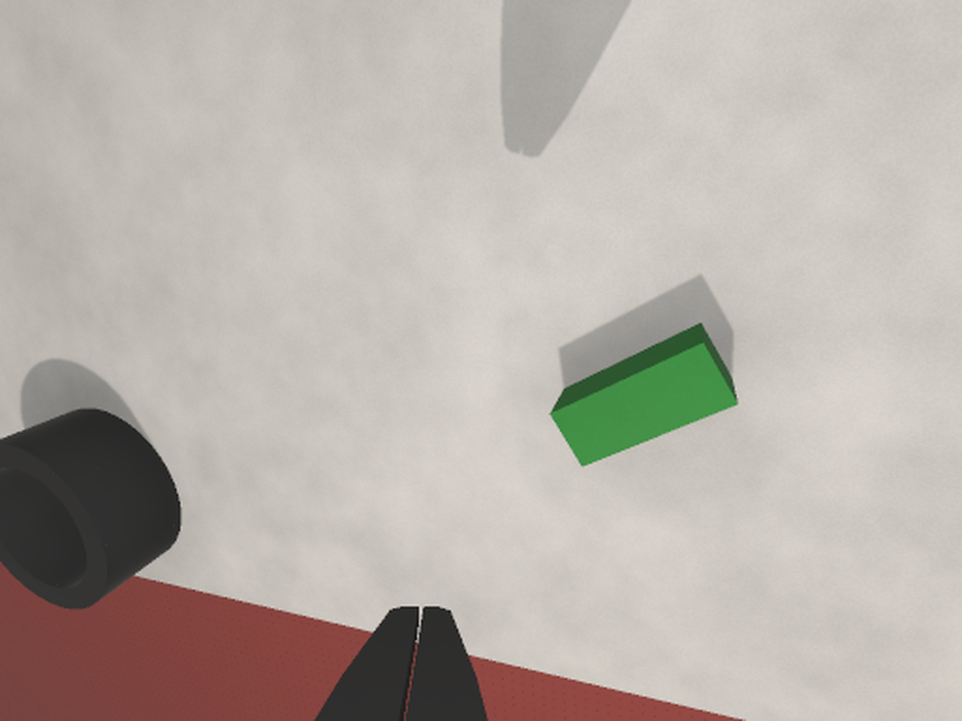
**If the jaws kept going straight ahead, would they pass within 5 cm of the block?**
no

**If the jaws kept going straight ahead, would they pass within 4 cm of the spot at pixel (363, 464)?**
no

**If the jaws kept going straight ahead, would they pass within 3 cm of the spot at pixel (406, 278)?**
no

